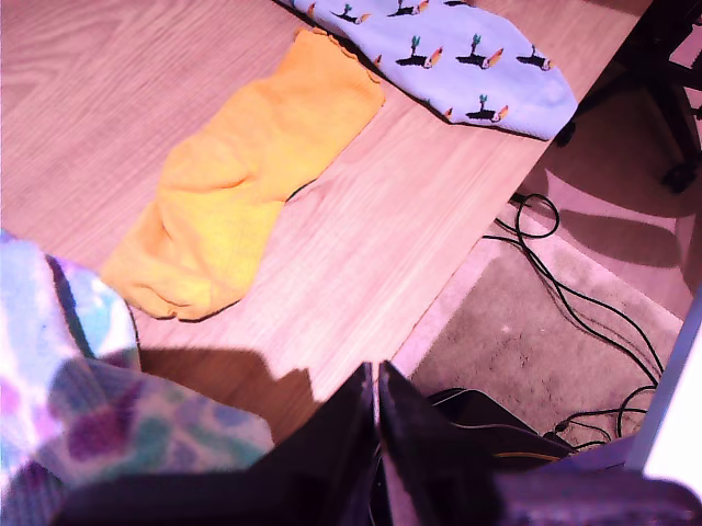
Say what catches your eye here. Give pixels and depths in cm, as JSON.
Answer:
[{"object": "matching bird sock", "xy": [461, 49], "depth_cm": 34.9}, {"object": "mustard-yellow sock", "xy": [247, 164], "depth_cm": 29.1}]

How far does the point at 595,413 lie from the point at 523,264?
14.63 inches

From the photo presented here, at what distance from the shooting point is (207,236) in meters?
0.263

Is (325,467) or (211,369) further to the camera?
(211,369)

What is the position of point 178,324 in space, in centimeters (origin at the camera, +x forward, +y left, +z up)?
(25.6, 9.3, -2.9)

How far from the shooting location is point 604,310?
1.220m

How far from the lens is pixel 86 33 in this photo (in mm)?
321

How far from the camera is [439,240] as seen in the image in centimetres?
30.7

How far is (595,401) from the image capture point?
1118 mm

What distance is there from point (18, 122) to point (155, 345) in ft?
0.522

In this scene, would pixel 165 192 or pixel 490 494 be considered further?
pixel 165 192

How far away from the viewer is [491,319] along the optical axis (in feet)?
3.759

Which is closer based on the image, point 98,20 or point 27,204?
point 27,204

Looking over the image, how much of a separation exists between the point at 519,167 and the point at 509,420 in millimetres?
706

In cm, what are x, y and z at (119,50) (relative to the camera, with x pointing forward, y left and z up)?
(32.1, 15.4, 14.0)

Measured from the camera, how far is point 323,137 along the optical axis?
1.031 feet

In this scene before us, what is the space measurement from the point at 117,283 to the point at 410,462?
203 mm

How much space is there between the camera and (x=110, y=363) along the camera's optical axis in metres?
0.228
